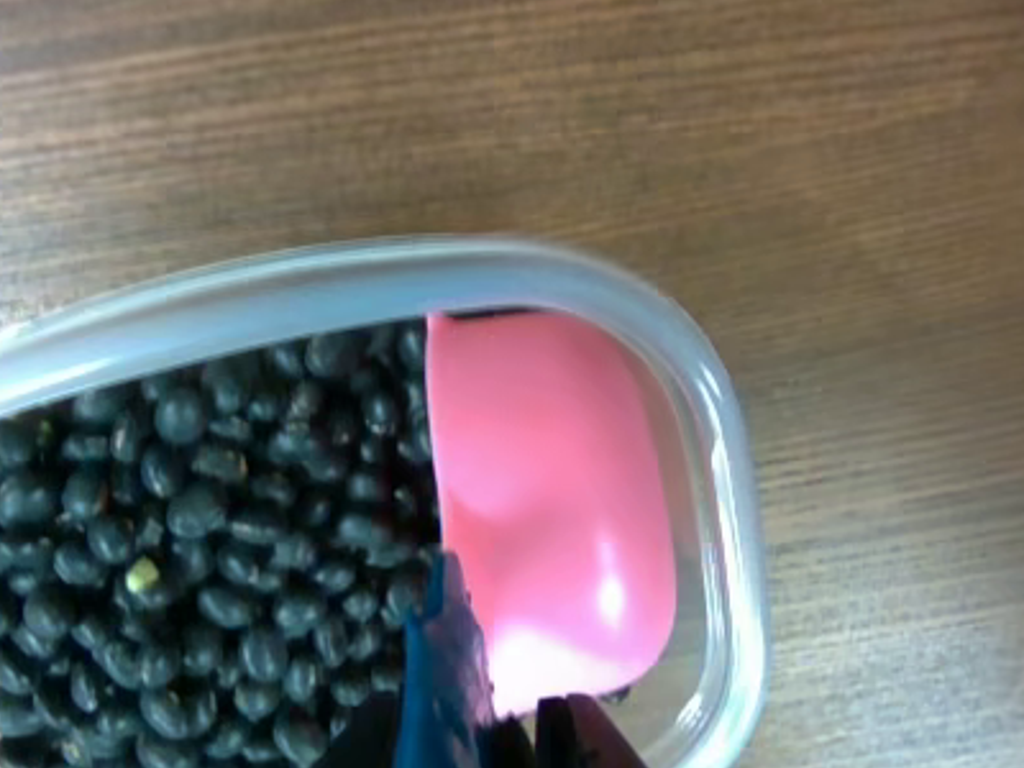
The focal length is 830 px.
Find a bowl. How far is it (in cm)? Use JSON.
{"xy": [218, 311], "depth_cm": 12.7}
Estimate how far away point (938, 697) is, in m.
0.245
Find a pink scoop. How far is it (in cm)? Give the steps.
Pixel: (541, 439)
Opposite edges: (440, 520), (660, 489)
Span in the image = sqrt((660 - 440)**2 + (520 - 489)**2) = 222 px
Actual span ~ 3.8 cm
Distance from the camera = focal length * actual span / span in the image = 830 * 3.8 / 222 = 14.2 cm
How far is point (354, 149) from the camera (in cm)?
19.1
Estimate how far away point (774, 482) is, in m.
0.221
